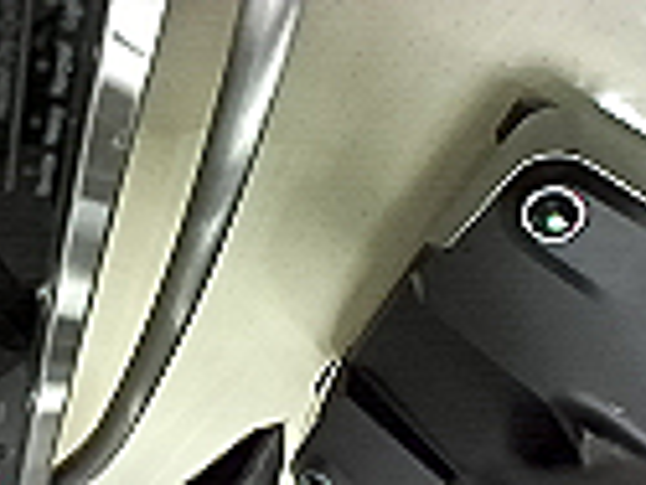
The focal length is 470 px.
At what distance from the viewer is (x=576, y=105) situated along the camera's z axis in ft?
1.979

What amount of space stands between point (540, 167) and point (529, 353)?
0.195 m

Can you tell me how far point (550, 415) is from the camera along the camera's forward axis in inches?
19.96

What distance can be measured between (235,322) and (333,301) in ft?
0.898

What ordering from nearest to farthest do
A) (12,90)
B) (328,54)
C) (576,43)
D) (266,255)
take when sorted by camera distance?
(12,90), (576,43), (328,54), (266,255)

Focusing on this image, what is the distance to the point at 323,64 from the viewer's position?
0.747 m

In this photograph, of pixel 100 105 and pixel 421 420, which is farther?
pixel 421 420

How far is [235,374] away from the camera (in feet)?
3.756

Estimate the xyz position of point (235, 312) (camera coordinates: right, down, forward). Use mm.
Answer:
(-193, 156, 1057)

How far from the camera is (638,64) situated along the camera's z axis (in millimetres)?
558

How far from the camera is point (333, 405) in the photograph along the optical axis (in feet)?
2.126

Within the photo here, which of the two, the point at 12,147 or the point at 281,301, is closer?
the point at 12,147

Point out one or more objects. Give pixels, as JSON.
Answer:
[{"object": "brushed-steel bar handle", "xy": [219, 193]}]

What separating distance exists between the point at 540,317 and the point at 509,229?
97 mm

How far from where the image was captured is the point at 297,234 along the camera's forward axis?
2.935ft

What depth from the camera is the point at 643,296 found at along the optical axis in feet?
1.299

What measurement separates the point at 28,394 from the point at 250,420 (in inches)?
38.98

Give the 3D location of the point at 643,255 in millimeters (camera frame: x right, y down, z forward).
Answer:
(279, 11, 385)
